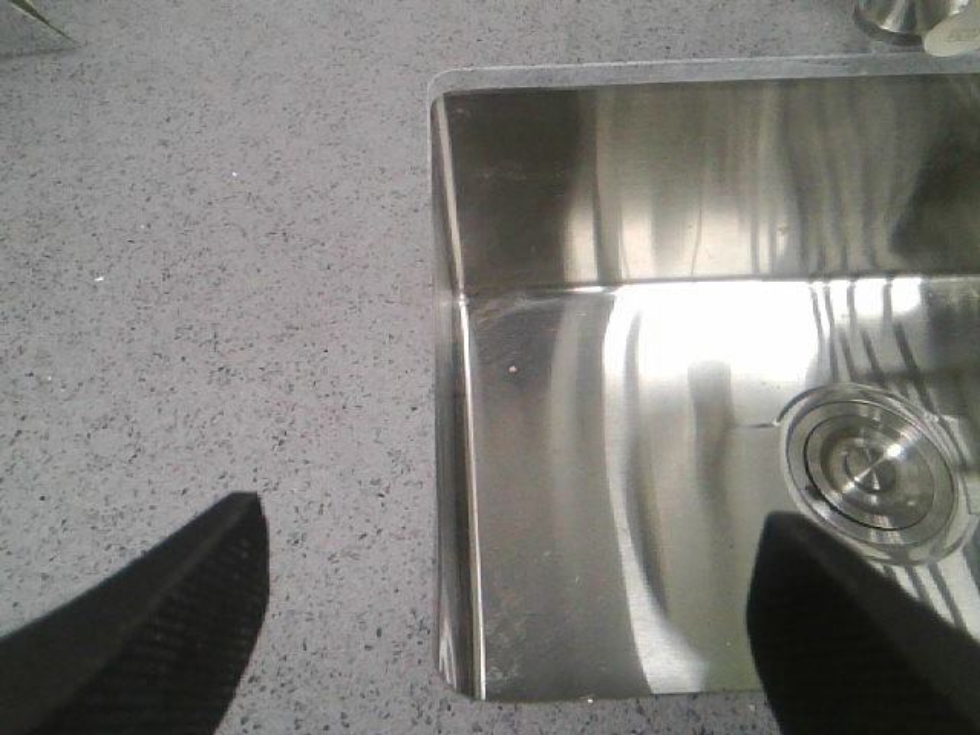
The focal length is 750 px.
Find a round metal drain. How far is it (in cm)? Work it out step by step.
Location: (868, 470)
Endpoints: (787, 473), (954, 473)
Apparent size = 954 - 787 = 167 px
Real size: about 11.3 cm
Distance from the camera = focal length * real size / apparent size = 750 * 11.3 / 167 = 50.7 cm
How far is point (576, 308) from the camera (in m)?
0.585
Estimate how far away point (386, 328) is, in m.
0.337
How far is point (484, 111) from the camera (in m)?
0.462
